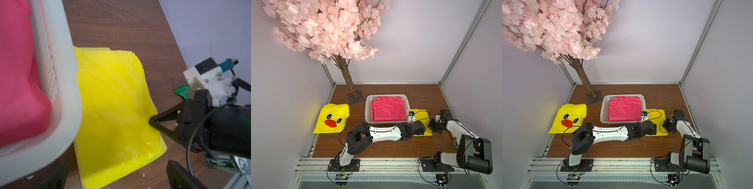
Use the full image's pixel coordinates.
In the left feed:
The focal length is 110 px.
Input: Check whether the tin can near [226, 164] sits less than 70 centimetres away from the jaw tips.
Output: Yes
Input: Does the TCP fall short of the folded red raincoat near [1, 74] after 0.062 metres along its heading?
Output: No
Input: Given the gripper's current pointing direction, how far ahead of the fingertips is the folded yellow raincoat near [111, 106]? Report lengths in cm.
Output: Roughly 10.6 centimetres
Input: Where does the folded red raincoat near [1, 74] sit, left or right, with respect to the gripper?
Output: Left
